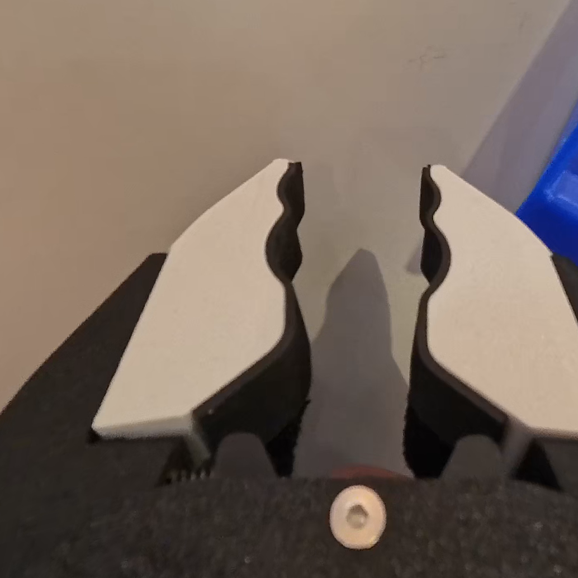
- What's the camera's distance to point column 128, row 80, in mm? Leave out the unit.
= 201
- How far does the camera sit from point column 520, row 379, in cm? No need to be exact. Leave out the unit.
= 7
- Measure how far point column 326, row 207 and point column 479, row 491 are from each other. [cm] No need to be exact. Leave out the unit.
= 14
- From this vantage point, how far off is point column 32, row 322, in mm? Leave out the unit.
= 174
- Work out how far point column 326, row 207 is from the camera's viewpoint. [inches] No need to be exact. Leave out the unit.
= 7
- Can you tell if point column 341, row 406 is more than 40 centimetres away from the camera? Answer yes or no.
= No
